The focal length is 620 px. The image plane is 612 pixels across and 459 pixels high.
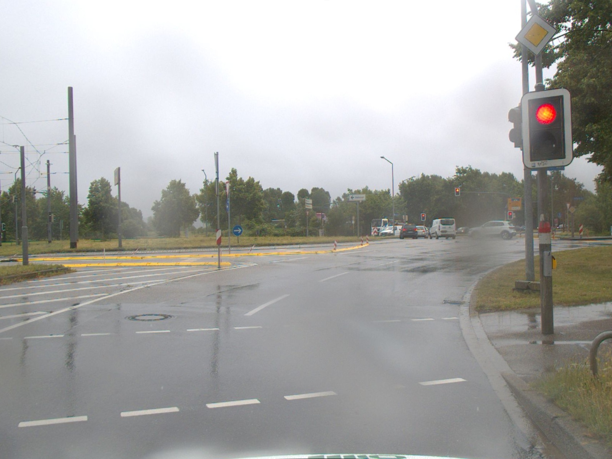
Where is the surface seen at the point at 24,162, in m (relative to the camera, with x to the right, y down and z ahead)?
(-8.45, -1.92, 18.80)

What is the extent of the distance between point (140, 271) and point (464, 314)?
11751 mm

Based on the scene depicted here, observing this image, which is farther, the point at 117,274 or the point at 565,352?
the point at 117,274

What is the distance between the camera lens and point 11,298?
12621mm

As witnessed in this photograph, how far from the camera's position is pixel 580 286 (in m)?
13.5

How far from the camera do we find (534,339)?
8.08 metres

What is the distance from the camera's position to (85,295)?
43.0ft

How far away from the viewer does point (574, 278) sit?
604 inches

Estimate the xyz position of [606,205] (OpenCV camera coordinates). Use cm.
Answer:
(3238, -243, 6565)

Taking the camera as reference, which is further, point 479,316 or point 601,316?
point 479,316

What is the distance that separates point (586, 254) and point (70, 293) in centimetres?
1917

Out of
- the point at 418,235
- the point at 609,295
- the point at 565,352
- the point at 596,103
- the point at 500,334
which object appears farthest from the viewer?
the point at 418,235

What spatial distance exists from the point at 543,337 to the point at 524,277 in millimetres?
7464

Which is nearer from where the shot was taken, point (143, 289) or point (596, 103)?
point (143, 289)

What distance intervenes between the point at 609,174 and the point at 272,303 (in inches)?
715

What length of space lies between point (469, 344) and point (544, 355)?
1154 millimetres

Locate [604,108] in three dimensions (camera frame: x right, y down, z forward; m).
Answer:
(7.89, -3.06, 16.06)

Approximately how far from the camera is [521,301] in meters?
11.1

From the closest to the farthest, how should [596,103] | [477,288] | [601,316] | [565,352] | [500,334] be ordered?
1. [565,352]
2. [500,334]
3. [601,316]
4. [477,288]
5. [596,103]

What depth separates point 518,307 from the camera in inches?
426

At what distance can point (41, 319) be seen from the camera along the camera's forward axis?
9.92 metres

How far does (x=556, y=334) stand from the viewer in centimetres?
826

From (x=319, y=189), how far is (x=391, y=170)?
5.46 m
